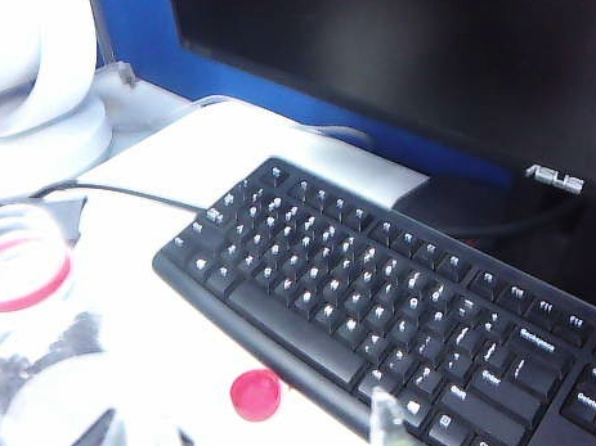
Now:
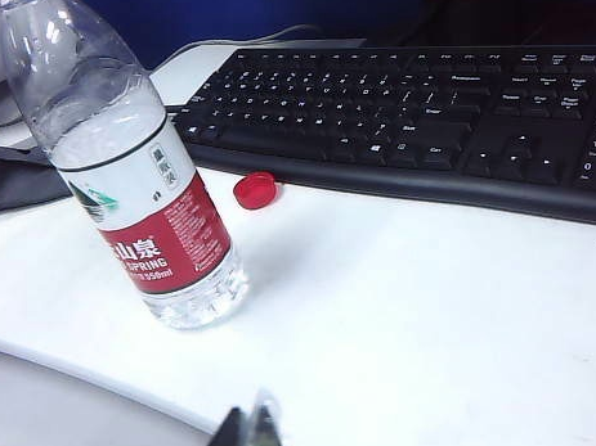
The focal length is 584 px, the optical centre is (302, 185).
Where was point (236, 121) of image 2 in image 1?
[253, 275]
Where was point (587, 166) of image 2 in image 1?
out of view
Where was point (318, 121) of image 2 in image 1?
[350, 322]
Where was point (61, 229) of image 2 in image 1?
hidden
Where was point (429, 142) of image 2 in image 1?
[479, 427]
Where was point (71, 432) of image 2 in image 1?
out of view
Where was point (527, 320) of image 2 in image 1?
out of view
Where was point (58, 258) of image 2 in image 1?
hidden
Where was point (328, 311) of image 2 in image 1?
out of view
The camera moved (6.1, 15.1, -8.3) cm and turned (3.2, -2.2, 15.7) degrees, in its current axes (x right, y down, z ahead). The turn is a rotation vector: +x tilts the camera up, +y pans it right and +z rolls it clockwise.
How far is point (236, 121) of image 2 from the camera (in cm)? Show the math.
In image 1: (253, 275)
Lens distortion: small
With the camera's turn undone = (253, 275) rotated by (-3.2, 2.2, -15.7) degrees = (306, 315)
Parallax in y = 315 - 121 = 194 px
Pixels from centre = 315 - 185 = 130 px
Depth = (focal length × move down - pixels from centre × move ahead) / parallax = (584 × 15.1 - 130 × (-8.3)) / 194 = (8818.4 - (-1079)) / 194 = 9897.4 / 194 = 51.0 cm
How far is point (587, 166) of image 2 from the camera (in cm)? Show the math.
In image 1: out of view, so can't triangulate
Depth by eye ≈ 34.2 cm
